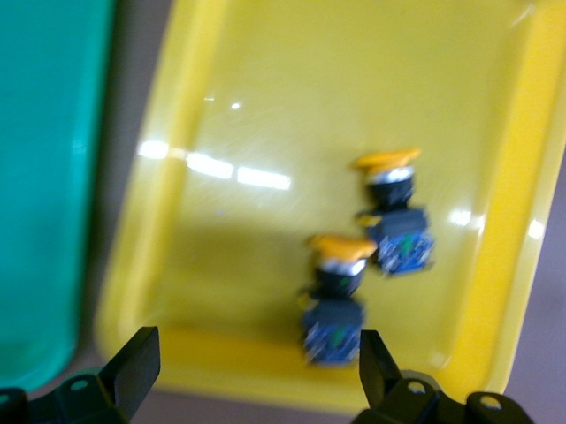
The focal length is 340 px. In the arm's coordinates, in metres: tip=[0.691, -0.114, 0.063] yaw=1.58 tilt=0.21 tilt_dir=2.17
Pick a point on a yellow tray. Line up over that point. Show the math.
Yellow tray: at (276, 92)
Where the gripper would land: (250, 303)
Error right in the image: about 0.018 m
Error up in the image: about 0.139 m
Image right, in the arm's axes = (cos(yaw), sin(yaw)) = (cos(1.58), sin(1.58)) = (-0.009, 1.000)
Image up, in the arm's axes = (-sin(yaw), cos(yaw)) = (-1.000, -0.009)
Move = error right * image right + error up * image up = 0.018 * (-0.009, 1.000) + 0.139 * (-1.000, -0.009) = (-0.139, 0.017) m
New position = tip + move = (0.691, -0.114) + (-0.139, 0.017) = (0.552, -0.097) m
Distance to move = sqrt((-0.139)^2 + 0.017^2) = 0.140 m
Lined up before moving (within 0.02 m)? 0.140 >= 0.02, so no
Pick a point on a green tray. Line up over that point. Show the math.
Green tray: at (54, 41)
Where the gripper would land: (250, 303)
Error right in the image: about -0.114 m
Error up in the image: about 0.163 m
Image right, in the arm's axes = (cos(yaw), sin(yaw)) = (cos(1.58), sin(1.58)) = (-0.009, 1.000)
Image up, in the arm's axes = (-sin(yaw), cos(yaw)) = (-1.000, -0.009)
Move = error right * image right + error up * image up = -0.114 * (-0.009, 1.000) + 0.163 * (-1.000, -0.009) = (-0.162, -0.115) m
New position = tip + move = (0.691, -0.114) + (-0.162, -0.115) = (0.529, -0.229) m
Distance to move = sqrt((-0.162)^2 + (-0.115)^2) = 0.199 m
Lined up before moving (within 0.02 m)? 0.199 >= 0.02, so no
